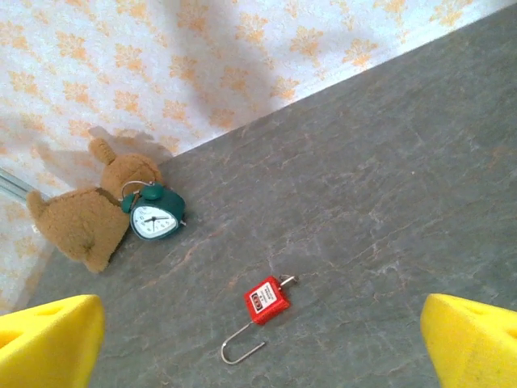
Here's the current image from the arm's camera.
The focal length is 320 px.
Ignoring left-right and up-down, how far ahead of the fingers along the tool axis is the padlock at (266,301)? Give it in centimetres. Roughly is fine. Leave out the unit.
21

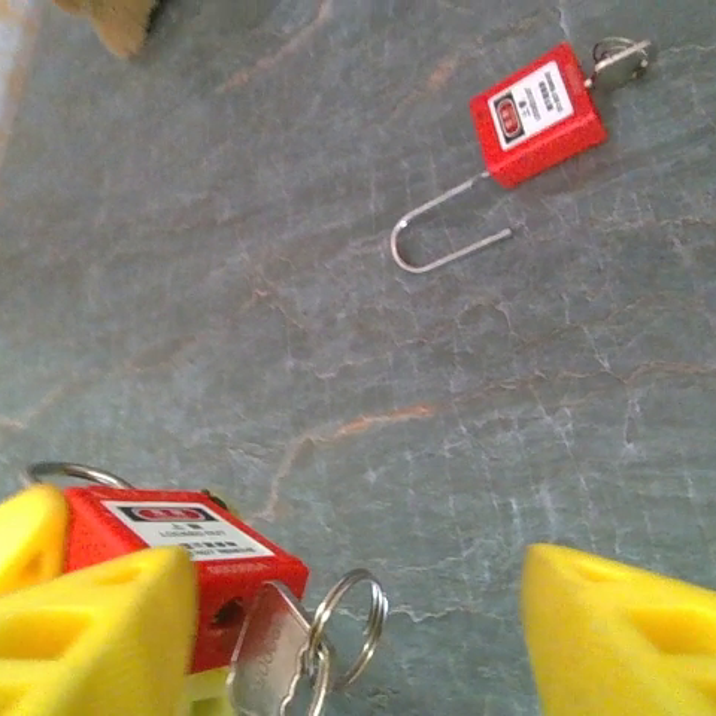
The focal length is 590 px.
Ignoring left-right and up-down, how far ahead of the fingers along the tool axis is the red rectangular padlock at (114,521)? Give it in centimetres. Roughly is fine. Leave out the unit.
2

